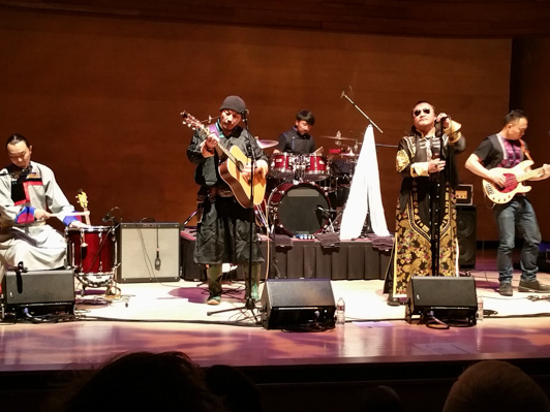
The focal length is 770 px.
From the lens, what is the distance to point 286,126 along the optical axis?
11577mm

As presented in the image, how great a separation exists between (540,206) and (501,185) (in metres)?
5.18

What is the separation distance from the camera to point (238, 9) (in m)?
10.6

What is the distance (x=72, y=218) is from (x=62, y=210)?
11 centimetres

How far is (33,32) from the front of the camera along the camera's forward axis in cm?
1058

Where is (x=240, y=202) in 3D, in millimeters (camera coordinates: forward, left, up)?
(6426, 288, 26)

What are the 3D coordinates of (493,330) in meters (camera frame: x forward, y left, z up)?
(5.63, -1.61, -0.92)

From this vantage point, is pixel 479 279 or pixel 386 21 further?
pixel 386 21

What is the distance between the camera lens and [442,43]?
12.0m

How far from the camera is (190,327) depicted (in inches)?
222

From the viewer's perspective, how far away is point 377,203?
30.9 feet

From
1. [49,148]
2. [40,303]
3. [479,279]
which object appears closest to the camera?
[40,303]

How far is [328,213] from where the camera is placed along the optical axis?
9.02 meters

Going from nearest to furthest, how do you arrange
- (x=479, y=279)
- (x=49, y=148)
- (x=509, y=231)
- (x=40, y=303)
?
(x=40, y=303) → (x=509, y=231) → (x=479, y=279) → (x=49, y=148)

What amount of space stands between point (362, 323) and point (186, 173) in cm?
598

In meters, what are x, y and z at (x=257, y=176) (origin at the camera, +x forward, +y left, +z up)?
(6.41, 0.14, 0.25)

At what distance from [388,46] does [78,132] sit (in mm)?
4824

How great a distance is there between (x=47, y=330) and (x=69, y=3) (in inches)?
224

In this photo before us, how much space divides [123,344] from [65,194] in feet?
20.9

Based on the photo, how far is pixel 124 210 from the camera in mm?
11146

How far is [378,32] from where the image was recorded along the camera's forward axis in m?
11.1

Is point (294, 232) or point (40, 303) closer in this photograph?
point (40, 303)

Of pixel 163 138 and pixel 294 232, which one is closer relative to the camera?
pixel 294 232
